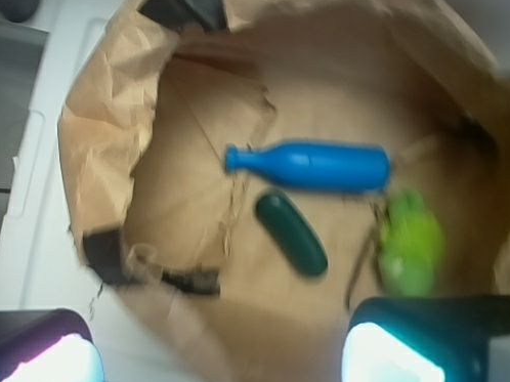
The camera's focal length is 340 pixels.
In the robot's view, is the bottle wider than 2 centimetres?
yes

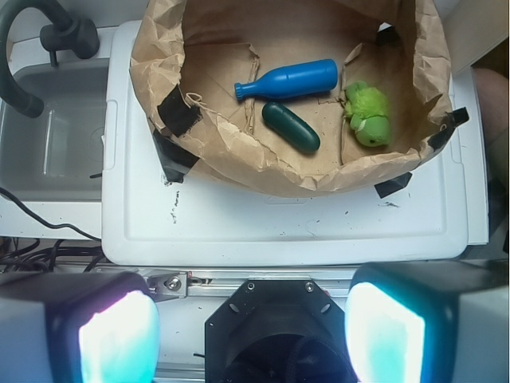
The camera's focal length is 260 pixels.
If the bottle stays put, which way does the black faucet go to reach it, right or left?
right

